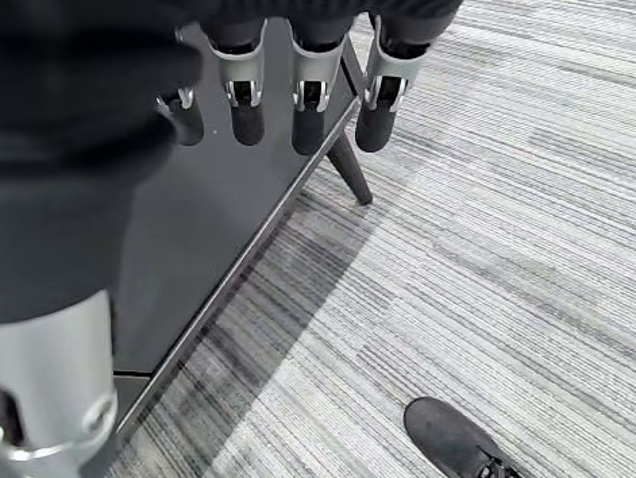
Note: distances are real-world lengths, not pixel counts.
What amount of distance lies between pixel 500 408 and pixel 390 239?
0.26 meters

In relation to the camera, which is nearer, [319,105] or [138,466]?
[319,105]

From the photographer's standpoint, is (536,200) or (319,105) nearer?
(319,105)

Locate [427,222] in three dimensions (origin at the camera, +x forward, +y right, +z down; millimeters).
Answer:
(640, 157, -24)

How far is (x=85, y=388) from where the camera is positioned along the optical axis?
7.3cm

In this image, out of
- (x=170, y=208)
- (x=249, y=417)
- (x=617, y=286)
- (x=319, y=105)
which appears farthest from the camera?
(x=249, y=417)

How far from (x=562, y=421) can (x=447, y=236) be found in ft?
0.83

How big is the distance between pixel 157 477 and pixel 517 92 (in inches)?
31.25

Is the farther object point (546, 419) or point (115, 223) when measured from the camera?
point (546, 419)

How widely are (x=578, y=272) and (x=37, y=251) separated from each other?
2.006ft

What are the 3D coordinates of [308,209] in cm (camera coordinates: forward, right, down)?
(71.3, -1.7, -4.8)

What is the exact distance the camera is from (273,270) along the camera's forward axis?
0.69 meters

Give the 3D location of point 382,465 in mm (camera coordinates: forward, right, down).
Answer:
(539, 79, 281)

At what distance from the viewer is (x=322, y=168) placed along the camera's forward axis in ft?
2.42

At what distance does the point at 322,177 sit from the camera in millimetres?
730

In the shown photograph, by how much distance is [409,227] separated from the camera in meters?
0.65

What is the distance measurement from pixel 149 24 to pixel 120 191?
2.5 centimetres

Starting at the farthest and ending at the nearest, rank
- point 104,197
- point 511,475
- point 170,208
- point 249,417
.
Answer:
point 249,417
point 511,475
point 170,208
point 104,197

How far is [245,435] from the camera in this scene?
0.60 metres

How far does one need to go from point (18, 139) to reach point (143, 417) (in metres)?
0.73

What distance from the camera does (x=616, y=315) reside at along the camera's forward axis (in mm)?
526

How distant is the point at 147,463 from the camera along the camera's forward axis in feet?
2.09

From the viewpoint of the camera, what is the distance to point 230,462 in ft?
1.96
